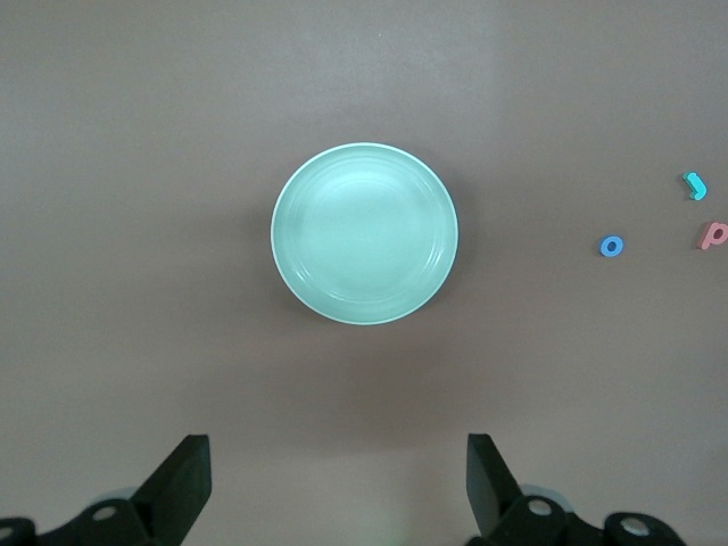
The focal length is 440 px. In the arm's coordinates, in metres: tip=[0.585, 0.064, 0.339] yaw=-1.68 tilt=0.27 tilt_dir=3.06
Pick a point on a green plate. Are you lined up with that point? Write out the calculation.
Green plate: pixel (365, 224)
Spot straight below the gripper: (355, 226)
Gap right in the picture ≈ 0.012 m
Gap up in the picture ≈ 0.001 m
Picture right, in the arm's axes = (cos(yaw), sin(yaw)) = (cos(-1.68), sin(-1.68)) = (-0.109, -0.994)
Picture up, in the arm's axes = (-sin(yaw), cos(yaw)) = (0.994, -0.109)
Move = gap right × picture right + gap up × picture up = 0.012 × (-0.109, -0.994) + 0.001 × (0.994, -0.109) = (0.000, -0.012) m
Goal = tip + move = (0.585, 0.064) + (0.000, -0.012) = (0.585, 0.052) m
Length of the move = √(0.000² + (-0.012)²) = 0.012 m
Lined up (within 0.02 m)? 0.012 < 0.02, so yes
